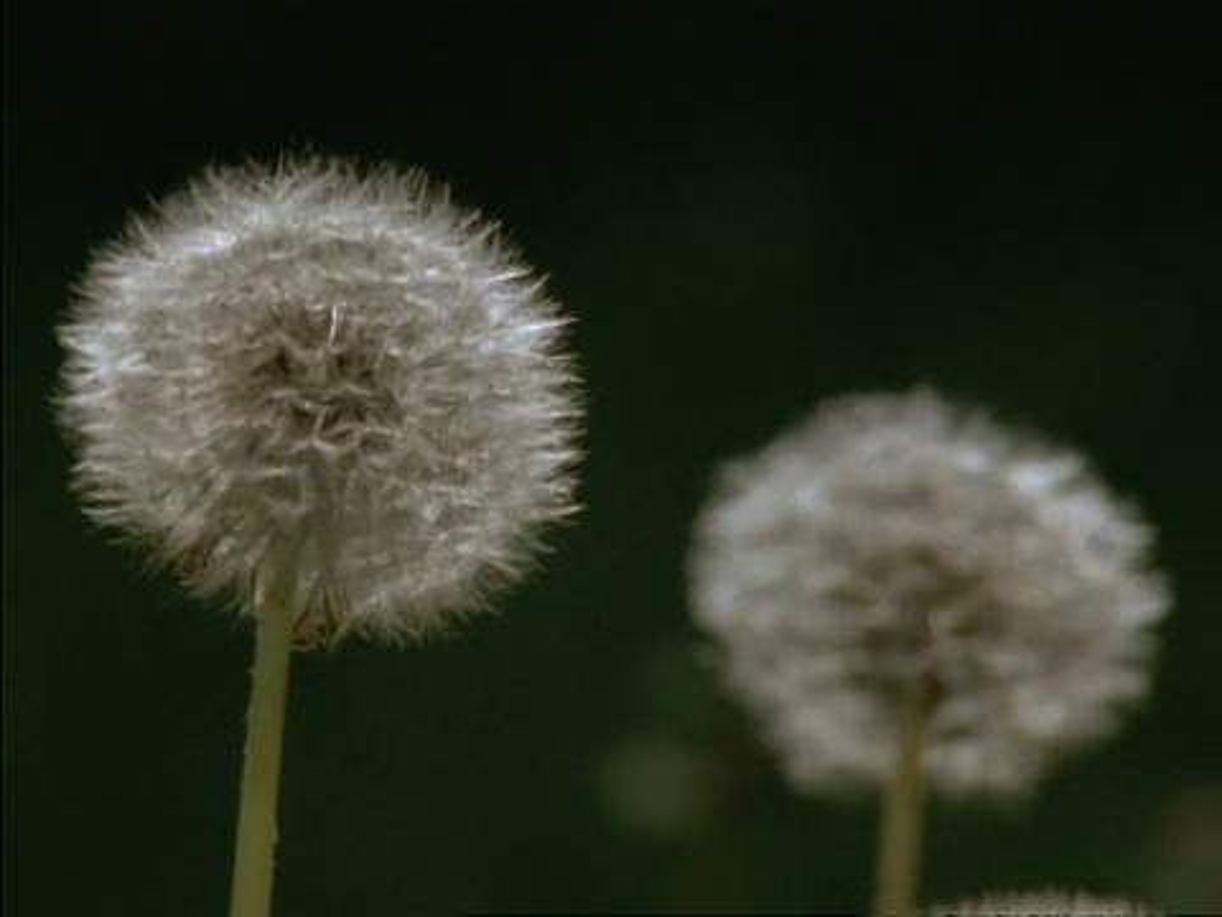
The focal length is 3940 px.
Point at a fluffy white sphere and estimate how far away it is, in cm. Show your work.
Pixel: (322, 398)
Opposite edges: (82, 291), (571, 500)
Span in the image = √((571 − 82)² + (500 − 291)²) = 532 px
Physical span ≈ 4.4 cm
Depth = focal length × physical span ÷ span in the image = 3940 × 4.4 ÷ 532 = 32.6 cm
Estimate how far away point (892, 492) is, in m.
0.369
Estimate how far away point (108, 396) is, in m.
0.330
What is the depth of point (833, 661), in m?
0.357
